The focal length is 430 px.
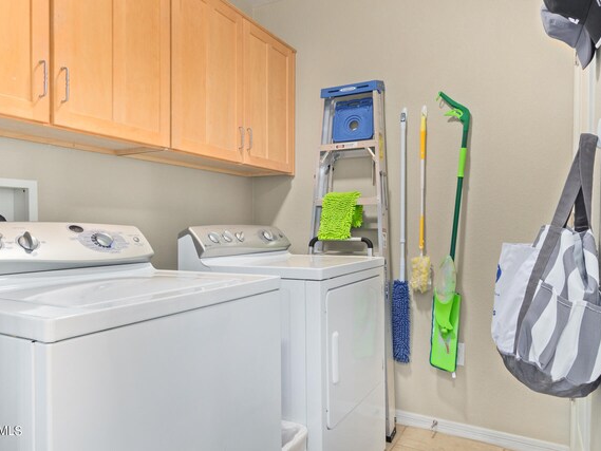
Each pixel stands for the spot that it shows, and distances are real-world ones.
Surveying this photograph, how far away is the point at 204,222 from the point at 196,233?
0.68 meters

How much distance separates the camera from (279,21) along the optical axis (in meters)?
2.95

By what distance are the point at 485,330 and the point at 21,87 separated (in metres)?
2.39

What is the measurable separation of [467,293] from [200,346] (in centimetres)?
183

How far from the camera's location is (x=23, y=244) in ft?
4.09

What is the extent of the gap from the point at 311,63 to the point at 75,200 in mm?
1757

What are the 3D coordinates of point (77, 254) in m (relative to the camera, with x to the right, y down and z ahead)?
(-0.72, 0.09, 1.36)

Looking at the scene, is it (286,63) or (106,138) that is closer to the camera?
(106,138)

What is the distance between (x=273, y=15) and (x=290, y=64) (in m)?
0.44

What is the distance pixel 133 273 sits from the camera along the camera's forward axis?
1542mm

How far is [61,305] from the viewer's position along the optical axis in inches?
34.2

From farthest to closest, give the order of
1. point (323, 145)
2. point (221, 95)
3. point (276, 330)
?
point (323, 145)
point (221, 95)
point (276, 330)

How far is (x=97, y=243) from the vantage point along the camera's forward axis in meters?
1.46

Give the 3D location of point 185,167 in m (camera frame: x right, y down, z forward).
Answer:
(-0.65, -0.33, 2.40)

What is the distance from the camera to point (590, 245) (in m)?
1.02

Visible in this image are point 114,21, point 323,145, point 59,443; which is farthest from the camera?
point 323,145

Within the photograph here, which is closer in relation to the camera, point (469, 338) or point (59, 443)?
point (59, 443)

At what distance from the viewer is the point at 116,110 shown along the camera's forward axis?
159 cm

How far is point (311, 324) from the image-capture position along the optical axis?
1617 mm

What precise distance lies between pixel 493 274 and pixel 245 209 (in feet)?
5.28

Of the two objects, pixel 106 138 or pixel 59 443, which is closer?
pixel 59 443

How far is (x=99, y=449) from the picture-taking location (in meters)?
0.79

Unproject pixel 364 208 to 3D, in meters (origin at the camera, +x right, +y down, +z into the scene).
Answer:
(0.40, -0.11, 2.69)
